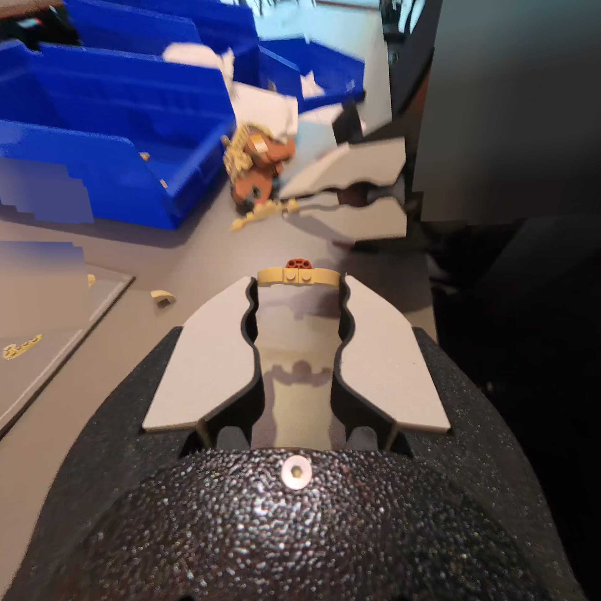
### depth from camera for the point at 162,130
38.6 centimeters

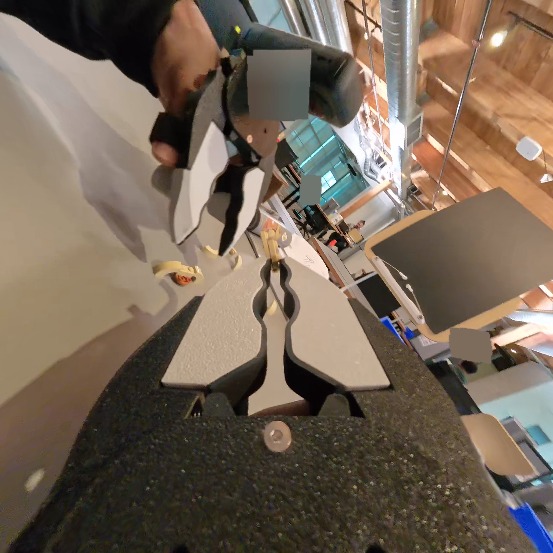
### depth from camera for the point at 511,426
204.6 centimeters

